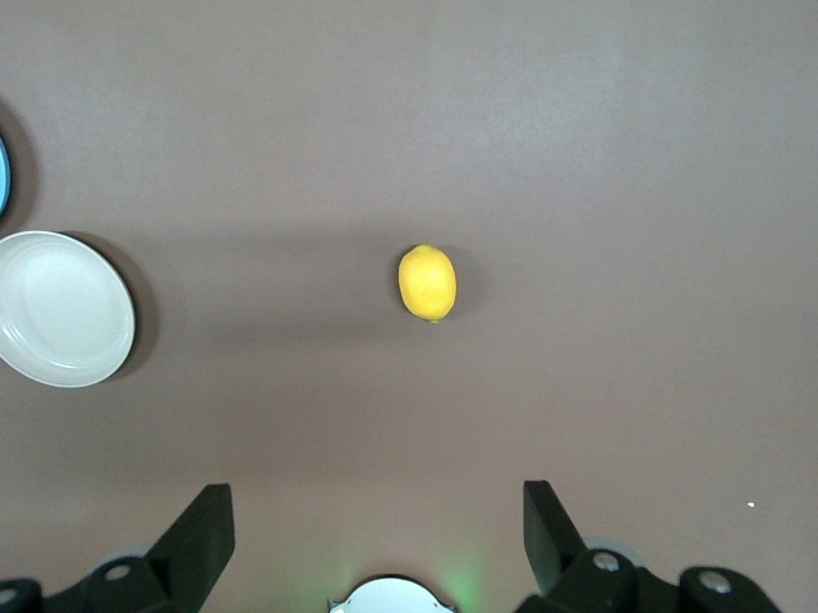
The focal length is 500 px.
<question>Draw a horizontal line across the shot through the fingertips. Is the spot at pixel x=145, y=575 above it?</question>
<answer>No.</answer>
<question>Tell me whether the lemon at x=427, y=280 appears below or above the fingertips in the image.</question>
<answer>Above.</answer>
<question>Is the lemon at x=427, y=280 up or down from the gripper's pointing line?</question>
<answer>Up.</answer>
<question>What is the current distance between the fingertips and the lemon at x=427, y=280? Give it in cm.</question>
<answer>Around 37.9 centimetres.</answer>
